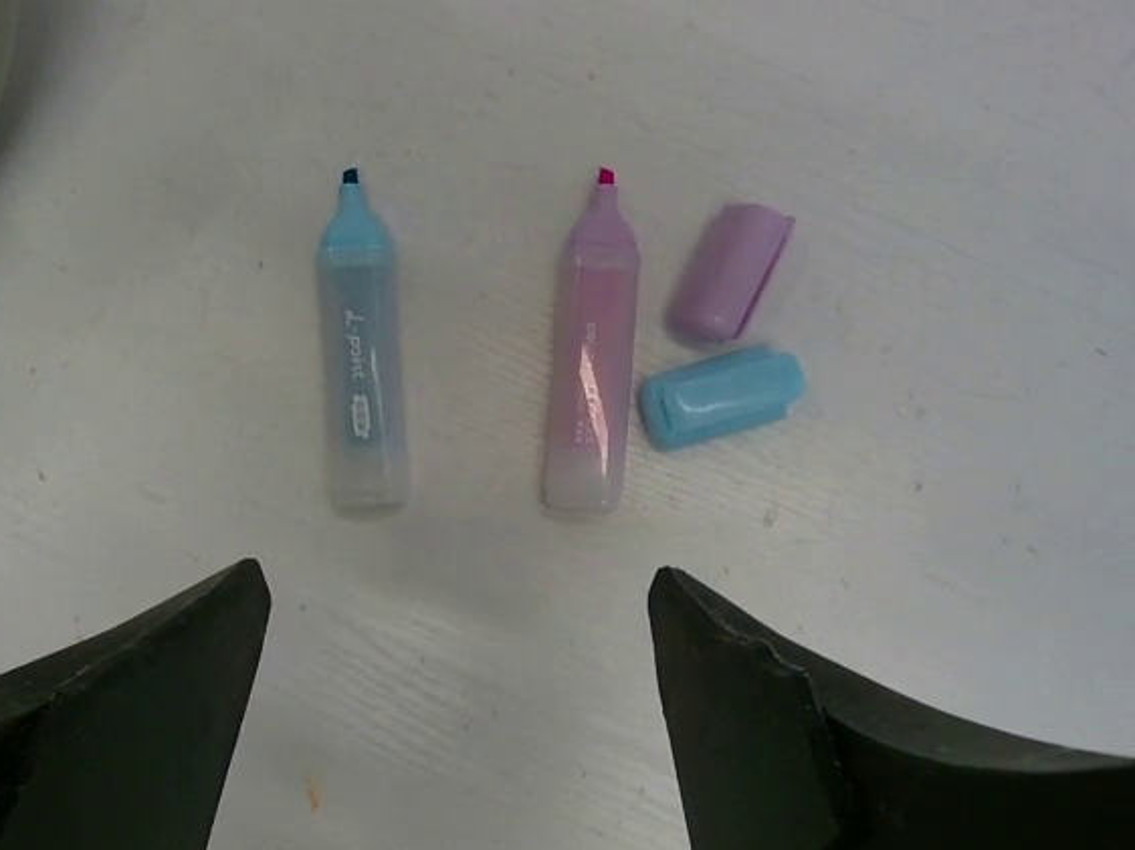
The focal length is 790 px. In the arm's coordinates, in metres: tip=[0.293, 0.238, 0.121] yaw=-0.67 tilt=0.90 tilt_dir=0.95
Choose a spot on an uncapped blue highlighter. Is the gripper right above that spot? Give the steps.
Uncapped blue highlighter: pixel (362, 344)
Where the gripper would land: (489, 550)
Offset right in the image ≈ -0.037 m
Offset up in the image ≈ 0.063 m
Image right, in the arm's axes = (cos(yaw), sin(yaw)) = (cos(-0.67), sin(-0.67)) = (0.784, -0.621)
Image up, in the arm's axes = (-sin(yaw), cos(yaw)) = (0.621, 0.784)
Move = offset right × image right + offset up × image up = -0.037 × (0.784, -0.621) + 0.063 × (0.621, 0.784) = (0.010, 0.072) m
Target = tip + move = (0.293, 0.238) + (0.010, 0.072) = (0.303, 0.310) m
Length of the move = √(0.010² + 0.072²) = 0.073 m
Lined up (within 0.02 m)? 0.073 ≥ 0.02, so no
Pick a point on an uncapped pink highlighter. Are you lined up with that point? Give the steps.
Uncapped pink highlighter: pixel (592, 344)
Where the gripper would land: (489, 550)
Offset right in the image ≈ 0.032 m
Offset up in the image ≈ 0.063 m
Image right, in the arm's axes = (cos(yaw), sin(yaw)) = (cos(-0.67), sin(-0.67)) = (0.784, -0.621)
Image up, in the arm's axes = (-sin(yaw), cos(yaw)) = (0.621, 0.784)
Move = offset right × image right + offset up × image up = 0.032 × (0.784, -0.621) + 0.063 × (0.621, 0.784) = (0.064, 0.030) m
Target = tip + move = (0.293, 0.238) + (0.064, 0.030) = (0.357, 0.268) m
Length of the move = √(0.064² + 0.030²) = 0.071 m
Lined up (within 0.02 m)? 0.071 ≥ 0.02, so no
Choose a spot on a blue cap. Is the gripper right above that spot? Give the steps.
Blue cap: pixel (719, 396)
Where the gripper would land: (489, 550)
Offset right in the image ≈ 0.068 m
Offset up in the image ≈ 0.048 m
Image right, in the arm's axes = (cos(yaw), sin(yaw)) = (cos(-0.67), sin(-0.67)) = (0.784, -0.621)
Image up, in the arm's axes = (-sin(yaw), cos(yaw)) = (0.621, 0.784)
Move = offset right × image right + offset up × image up = 0.068 × (0.784, -0.621) + 0.048 × (0.621, 0.784) = (0.083, -0.005) m
Target = tip + move = (0.293, 0.238) + (0.083, -0.005) = (0.376, 0.233) m
Length of the move = √(0.083² + (-0.005)²) = 0.083 m
Lined up (within 0.02 m)? 0.083 ≥ 0.02, so no
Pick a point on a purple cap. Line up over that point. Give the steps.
Purple cap: pixel (732, 271)
Where the gripper would land: (489, 550)
Offset right in the image ≈ 0.072 m
Offset up in the image ≈ 0.084 m
Image right, in the arm's axes = (cos(yaw), sin(yaw)) = (cos(-0.67), sin(-0.67)) = (0.784, -0.621)
Image up, in the arm's axes = (-sin(yaw), cos(yaw)) = (0.621, 0.784)
Move = offset right × image right + offset up × image up = 0.072 × (0.784, -0.621) + 0.084 × (0.621, 0.784) = (0.109, 0.021) m
Target = tip + move = (0.293, 0.238) + (0.109, 0.021) = (0.402, 0.259) m
Length of the move = √(0.109² + 0.021²) = 0.111 m
Lined up before the move (within 0.02 m)? 0.111 ≥ 0.02, so no
